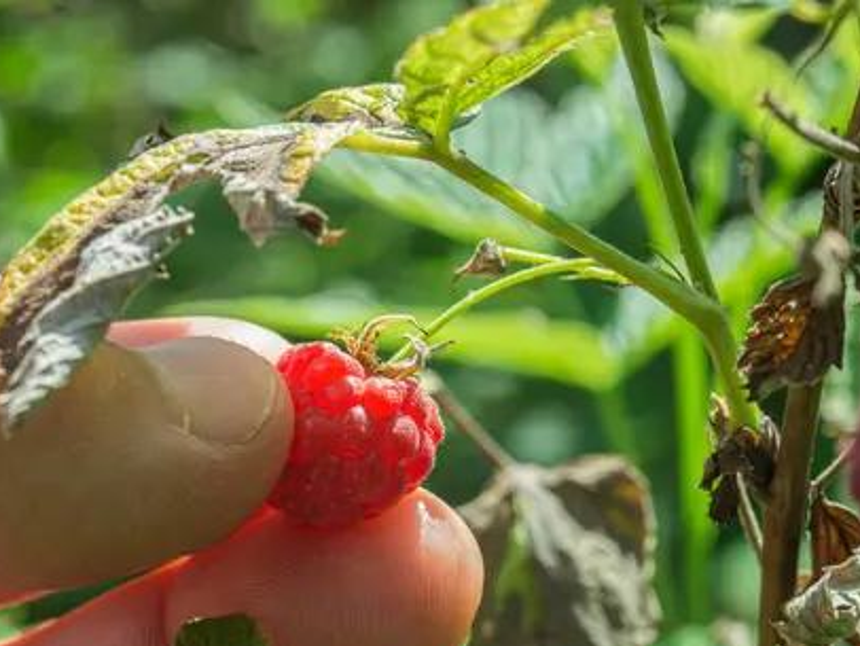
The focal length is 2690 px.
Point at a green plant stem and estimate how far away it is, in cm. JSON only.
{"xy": [594, 250], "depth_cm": 25.7}
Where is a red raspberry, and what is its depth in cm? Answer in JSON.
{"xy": [352, 439], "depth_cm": 28.9}
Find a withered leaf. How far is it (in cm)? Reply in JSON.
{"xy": [136, 244], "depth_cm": 24.4}
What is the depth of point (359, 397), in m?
0.292
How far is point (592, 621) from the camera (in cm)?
35.1
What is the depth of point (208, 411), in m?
0.284
